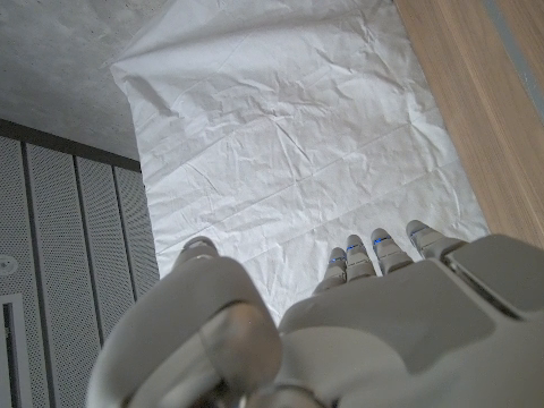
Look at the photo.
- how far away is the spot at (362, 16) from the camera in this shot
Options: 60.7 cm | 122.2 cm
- 60.7 cm
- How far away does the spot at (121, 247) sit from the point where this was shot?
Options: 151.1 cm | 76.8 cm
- 151.1 cm
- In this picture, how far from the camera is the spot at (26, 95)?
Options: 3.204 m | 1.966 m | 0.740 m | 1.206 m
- 1.206 m
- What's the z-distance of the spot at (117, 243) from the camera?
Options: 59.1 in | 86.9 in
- 59.1 in
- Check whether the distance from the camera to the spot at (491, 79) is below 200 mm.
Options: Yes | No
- No
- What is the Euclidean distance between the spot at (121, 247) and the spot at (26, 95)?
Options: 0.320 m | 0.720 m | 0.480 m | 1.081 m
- 0.720 m
